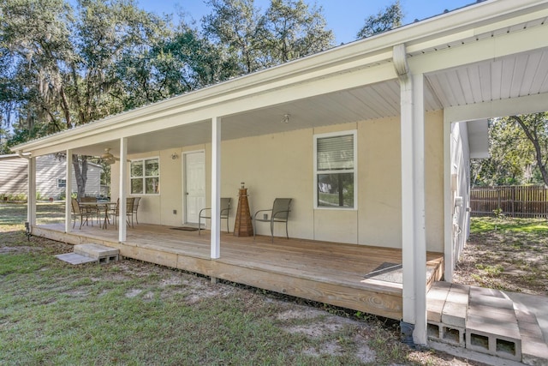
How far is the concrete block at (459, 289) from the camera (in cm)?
322.0
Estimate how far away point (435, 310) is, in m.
2.62
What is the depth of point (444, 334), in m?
2.50
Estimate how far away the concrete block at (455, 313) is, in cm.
251.2
